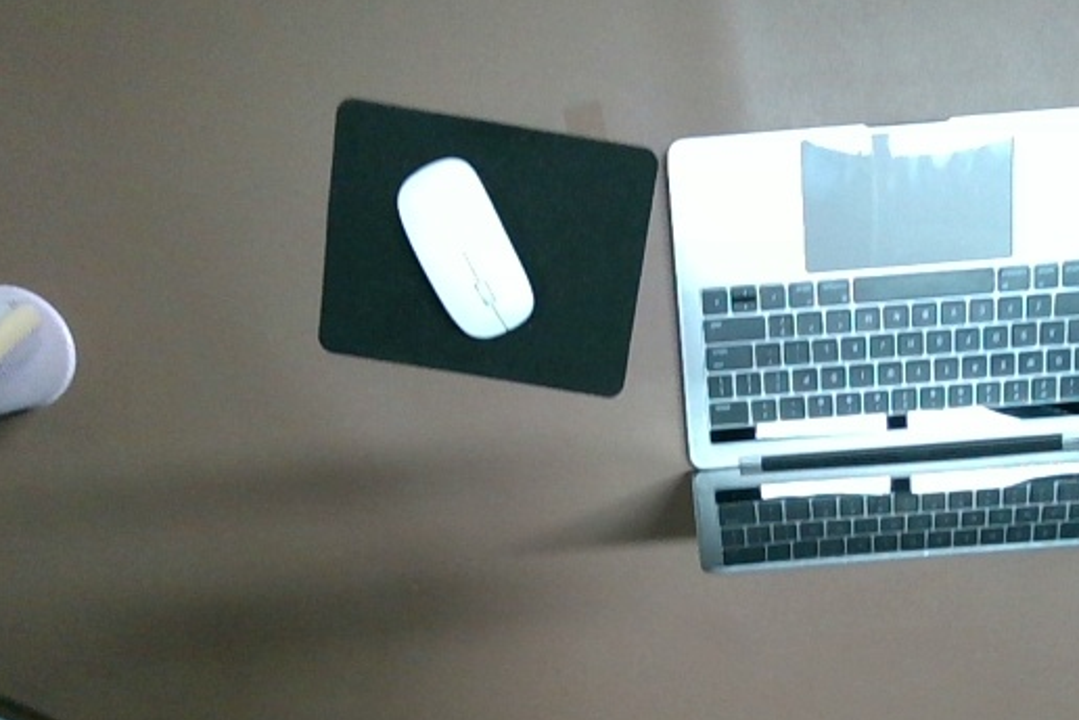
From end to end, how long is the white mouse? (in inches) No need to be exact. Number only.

4

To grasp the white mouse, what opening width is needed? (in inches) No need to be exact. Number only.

2

